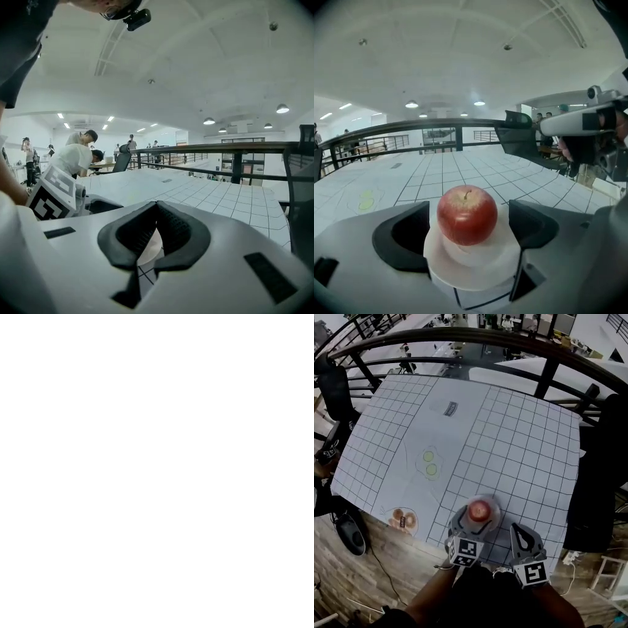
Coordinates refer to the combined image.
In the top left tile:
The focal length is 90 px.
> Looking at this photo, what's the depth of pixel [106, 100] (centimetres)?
241.6 centimetres.
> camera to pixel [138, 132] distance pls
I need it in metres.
5.638 metres.
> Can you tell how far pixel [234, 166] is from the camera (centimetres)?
56.5 centimetres.
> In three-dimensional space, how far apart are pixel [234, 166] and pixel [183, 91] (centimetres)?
382.2 centimetres.
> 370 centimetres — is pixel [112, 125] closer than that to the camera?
No.
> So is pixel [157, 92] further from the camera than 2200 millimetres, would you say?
Yes.
